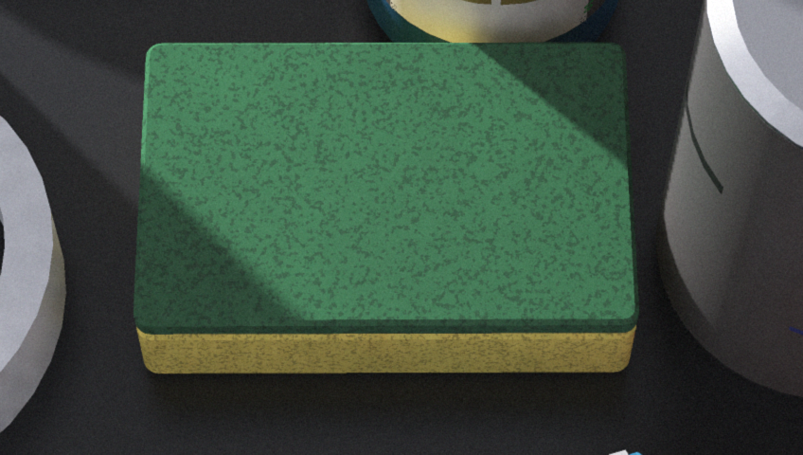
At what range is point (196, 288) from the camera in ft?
1.72

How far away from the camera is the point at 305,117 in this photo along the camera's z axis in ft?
1.78

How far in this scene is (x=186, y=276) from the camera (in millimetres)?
526

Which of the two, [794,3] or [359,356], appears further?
[359,356]

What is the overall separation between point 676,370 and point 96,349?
0.13m

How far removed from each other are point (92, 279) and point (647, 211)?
0.13 metres

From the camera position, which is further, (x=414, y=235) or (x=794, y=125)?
(x=414, y=235)

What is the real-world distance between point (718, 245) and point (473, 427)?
0.07 metres

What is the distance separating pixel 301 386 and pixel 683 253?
0.09 meters

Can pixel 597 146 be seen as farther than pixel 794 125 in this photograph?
Yes

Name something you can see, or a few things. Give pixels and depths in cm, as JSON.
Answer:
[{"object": "sponge", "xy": [385, 209], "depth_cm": 53.4}]

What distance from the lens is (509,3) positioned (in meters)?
0.55

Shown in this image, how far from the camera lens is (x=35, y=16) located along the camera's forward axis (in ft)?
1.93

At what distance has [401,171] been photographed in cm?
53.8

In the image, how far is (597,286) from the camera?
525 mm

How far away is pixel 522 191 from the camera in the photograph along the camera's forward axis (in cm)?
53.6

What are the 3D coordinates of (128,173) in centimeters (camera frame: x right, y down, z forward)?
(-6.3, -1.2, 56.9)

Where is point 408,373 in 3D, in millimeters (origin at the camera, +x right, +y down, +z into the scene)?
(2, 32, 546)
